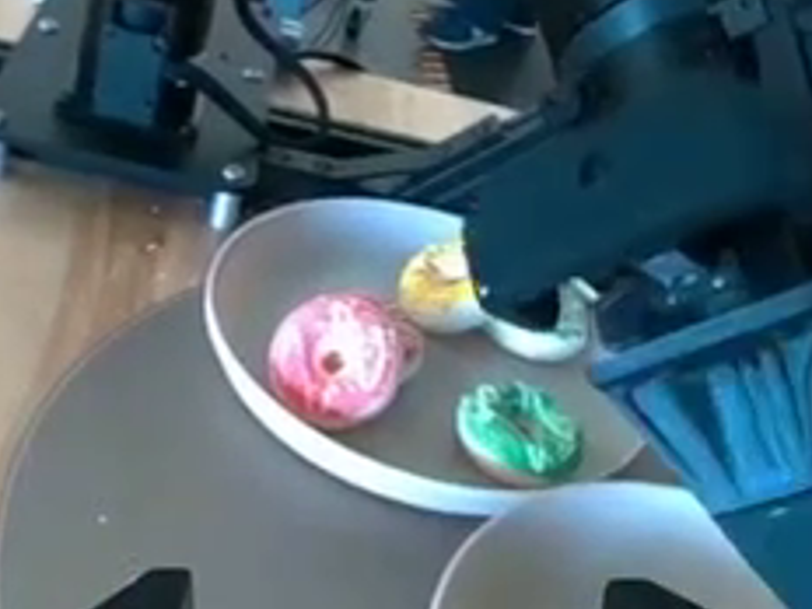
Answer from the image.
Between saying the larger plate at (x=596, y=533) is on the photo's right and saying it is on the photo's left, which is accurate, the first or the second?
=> The first.
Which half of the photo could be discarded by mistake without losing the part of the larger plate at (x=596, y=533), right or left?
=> Left.
